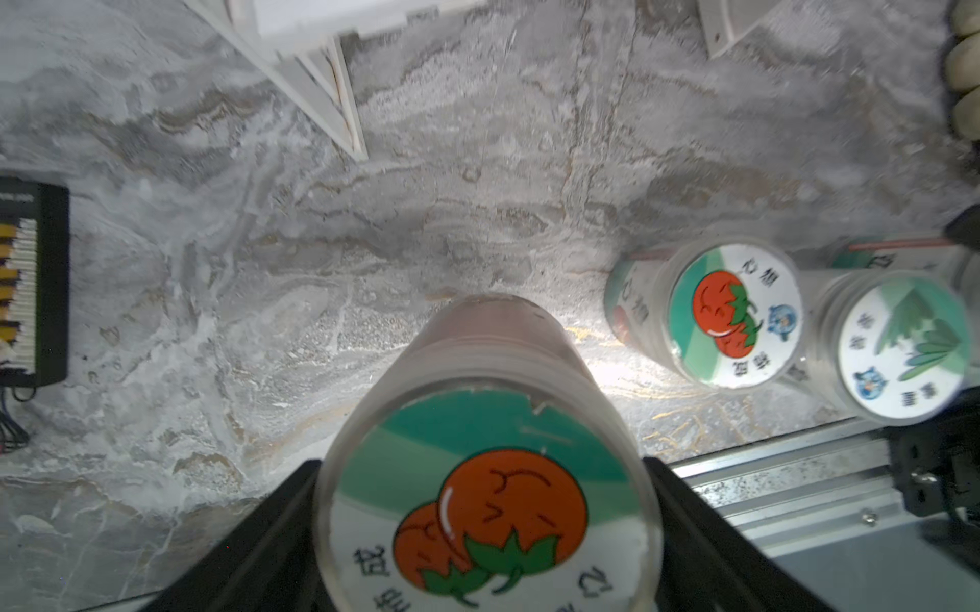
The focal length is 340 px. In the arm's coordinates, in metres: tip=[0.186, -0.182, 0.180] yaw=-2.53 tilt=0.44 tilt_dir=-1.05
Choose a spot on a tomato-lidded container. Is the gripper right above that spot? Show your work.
Tomato-lidded container: at (488, 498)
Going straight down, the gripper lands at: (483, 480)
Error right in the image ≈ 0.001 m
Error up in the image ≈ 0.004 m
Image right, in the arm's axes = (cos(yaw), sin(yaw)) = (cos(-2.53), sin(-2.53)) = (-0.819, -0.574)
Image up, in the arm's axes = (-sin(yaw), cos(yaw)) = (0.574, -0.819)
Move = error right × image right + error up × image up = 0.001 × (-0.819, -0.574) + 0.004 × (0.574, -0.819) = (0.001, -0.004) m
Target = tip + move = (0.186, -0.182) + (0.001, -0.004) = (0.187, -0.186) m
Distance to move = √(0.001² + (-0.004)²) = 0.004 m
Lined up (within 0.02 m)? 0.004 < 0.02, so yes
